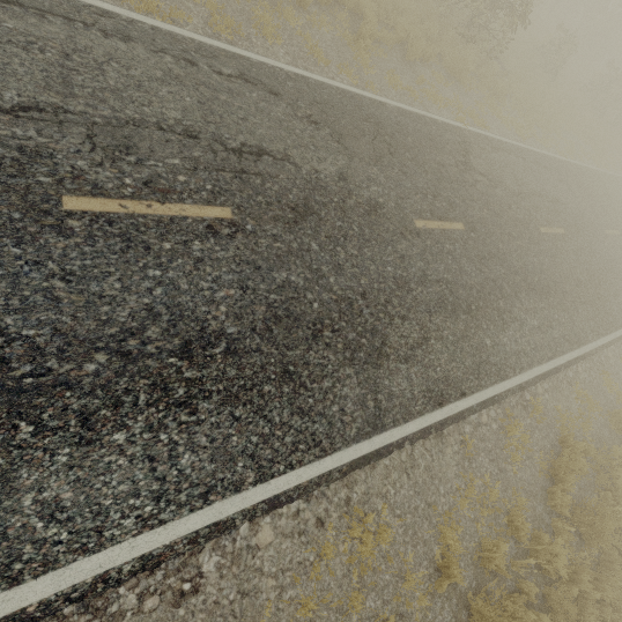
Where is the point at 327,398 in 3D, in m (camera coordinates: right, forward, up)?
(0.24, 5.20, -1.20)

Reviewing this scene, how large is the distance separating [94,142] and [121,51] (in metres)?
1.87

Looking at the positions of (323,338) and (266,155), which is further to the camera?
(266,155)

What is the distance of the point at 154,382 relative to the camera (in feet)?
13.4

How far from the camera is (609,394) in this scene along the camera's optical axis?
10.2 metres

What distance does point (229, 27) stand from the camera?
689cm

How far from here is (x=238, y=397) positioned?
4537 mm

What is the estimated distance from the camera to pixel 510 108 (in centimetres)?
1440

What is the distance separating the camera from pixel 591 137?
62.3 ft

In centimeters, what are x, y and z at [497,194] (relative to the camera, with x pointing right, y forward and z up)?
(531, 1024, 332)

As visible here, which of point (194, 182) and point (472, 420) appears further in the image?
point (472, 420)

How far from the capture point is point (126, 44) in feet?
17.7

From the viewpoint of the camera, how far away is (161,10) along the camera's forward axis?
611 cm

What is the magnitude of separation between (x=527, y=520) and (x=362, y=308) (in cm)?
496

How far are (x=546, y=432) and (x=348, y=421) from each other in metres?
5.41

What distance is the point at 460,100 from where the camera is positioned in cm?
1197

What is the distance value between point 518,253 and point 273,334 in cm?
780

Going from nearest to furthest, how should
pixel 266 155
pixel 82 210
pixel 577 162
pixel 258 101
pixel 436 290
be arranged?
pixel 82 210, pixel 266 155, pixel 258 101, pixel 436 290, pixel 577 162

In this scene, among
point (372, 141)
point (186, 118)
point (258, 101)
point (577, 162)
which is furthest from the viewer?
point (577, 162)

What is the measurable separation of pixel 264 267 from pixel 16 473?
11.1 ft

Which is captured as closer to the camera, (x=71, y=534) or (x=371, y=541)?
(x=71, y=534)

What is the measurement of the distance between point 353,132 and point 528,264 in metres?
5.96

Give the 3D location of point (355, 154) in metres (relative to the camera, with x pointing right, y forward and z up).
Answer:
(0.91, 7.37, 3.21)
